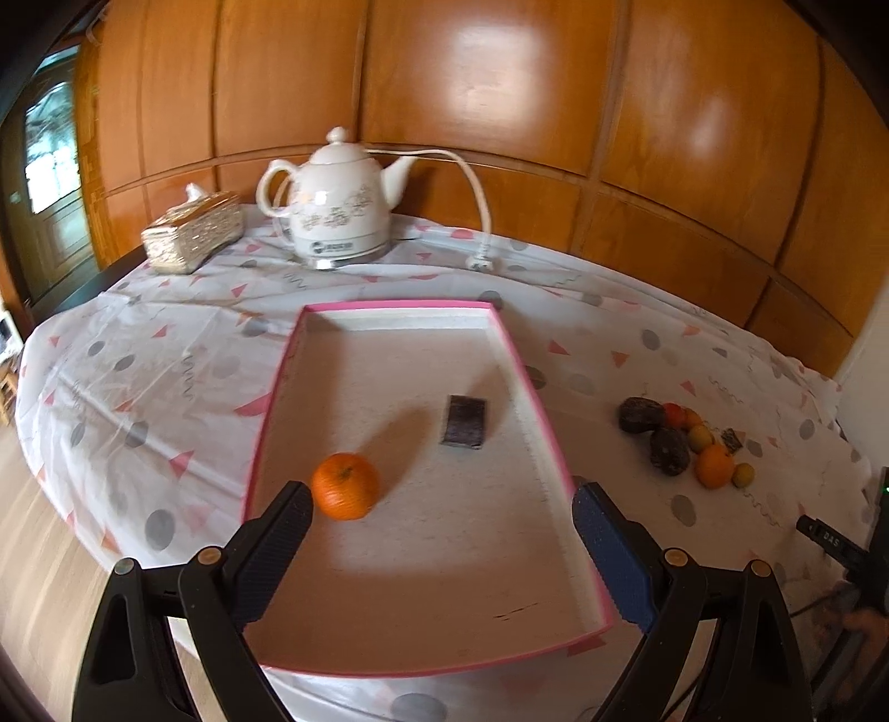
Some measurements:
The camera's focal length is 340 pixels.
> Which half of the photo, left or right, would you crop off to keep the part of the tissue box at x=192, y=239?
1: right
2: left
1: right
> If the camera moved only as far as the small dark block at x=464, y=421 is away, would it still fall short of the white teapot?
1: yes
2: no
1: yes
> Suppose a person claims the small dark block at x=464, y=421 is farther from the lens than the white teapot. Is that person wrong or right?
1: right
2: wrong
2: wrong
> Should someone behind the camera, looking the same way, grab the tissue box at x=192, y=239 with their left or right hand to avoid reaching across their body?
1: left
2: right
1: left
